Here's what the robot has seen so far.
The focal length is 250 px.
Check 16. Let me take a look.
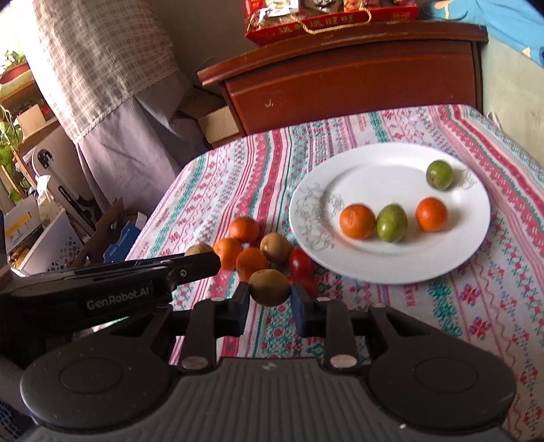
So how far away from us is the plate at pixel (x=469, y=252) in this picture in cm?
14.7
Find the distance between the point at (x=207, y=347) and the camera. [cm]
6.4
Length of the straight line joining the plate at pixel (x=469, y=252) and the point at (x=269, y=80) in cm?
36.4
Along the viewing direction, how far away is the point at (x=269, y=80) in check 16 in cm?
35.7
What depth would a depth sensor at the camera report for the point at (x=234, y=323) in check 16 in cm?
9.3
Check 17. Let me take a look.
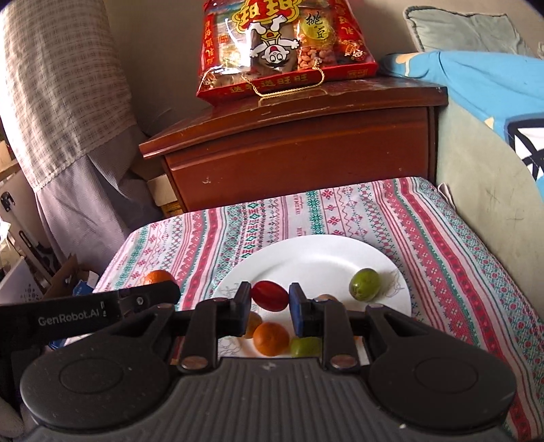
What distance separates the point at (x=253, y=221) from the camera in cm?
39.1
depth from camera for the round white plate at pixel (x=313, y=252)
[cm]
29.8
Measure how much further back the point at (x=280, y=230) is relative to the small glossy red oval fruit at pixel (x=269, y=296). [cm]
22.5
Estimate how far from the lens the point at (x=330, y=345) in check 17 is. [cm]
6.5
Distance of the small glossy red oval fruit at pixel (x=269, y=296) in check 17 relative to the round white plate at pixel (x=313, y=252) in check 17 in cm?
17.2
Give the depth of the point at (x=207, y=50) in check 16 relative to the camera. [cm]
66.8
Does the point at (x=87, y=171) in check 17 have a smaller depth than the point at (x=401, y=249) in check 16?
no
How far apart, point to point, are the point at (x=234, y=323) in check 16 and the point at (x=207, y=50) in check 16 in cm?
87.0
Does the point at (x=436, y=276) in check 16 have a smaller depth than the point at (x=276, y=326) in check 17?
yes
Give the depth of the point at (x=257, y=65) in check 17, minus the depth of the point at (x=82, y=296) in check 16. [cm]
36.9
